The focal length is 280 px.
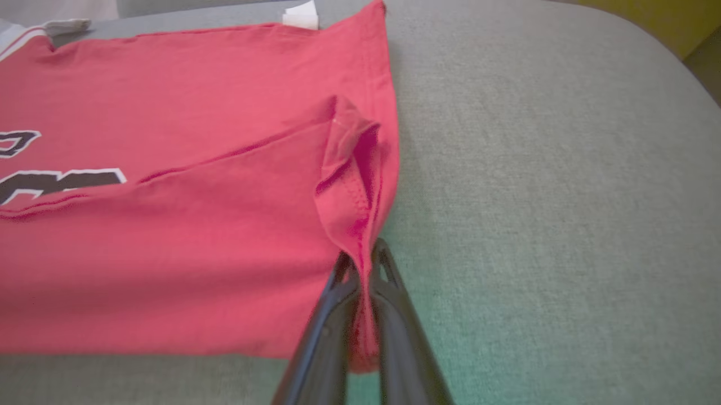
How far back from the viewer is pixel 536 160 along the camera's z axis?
0.533ft

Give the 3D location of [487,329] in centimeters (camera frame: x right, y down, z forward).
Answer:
(5.7, 4.7, 12.4)

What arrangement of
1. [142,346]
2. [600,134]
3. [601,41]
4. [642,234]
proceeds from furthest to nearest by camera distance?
[601,41] > [600,134] > [642,234] > [142,346]

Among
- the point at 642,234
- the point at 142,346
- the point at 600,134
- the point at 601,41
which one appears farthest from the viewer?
the point at 601,41

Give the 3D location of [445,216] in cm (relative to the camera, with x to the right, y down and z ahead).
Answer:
(4.4, -0.4, 14.5)

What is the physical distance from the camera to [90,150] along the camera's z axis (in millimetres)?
161

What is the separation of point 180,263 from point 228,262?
21mm

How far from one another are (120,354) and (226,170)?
0.094 m

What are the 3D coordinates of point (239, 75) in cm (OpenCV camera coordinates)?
(-8.5, -10.5, 19.2)

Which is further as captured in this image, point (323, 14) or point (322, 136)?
point (323, 14)

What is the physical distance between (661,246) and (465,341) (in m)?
0.125

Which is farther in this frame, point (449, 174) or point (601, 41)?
point (601, 41)

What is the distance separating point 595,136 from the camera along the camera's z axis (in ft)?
0.567

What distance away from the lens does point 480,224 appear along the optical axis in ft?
0.474

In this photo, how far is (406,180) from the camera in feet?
0.504

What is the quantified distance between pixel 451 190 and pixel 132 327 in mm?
167

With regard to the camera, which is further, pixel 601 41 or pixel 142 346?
pixel 601 41

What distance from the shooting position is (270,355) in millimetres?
113

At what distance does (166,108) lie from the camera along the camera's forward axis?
177 mm

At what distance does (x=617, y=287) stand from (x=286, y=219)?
16.6 cm

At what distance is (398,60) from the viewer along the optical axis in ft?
0.651

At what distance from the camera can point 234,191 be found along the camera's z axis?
13.0cm

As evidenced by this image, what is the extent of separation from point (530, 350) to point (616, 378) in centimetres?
4.0
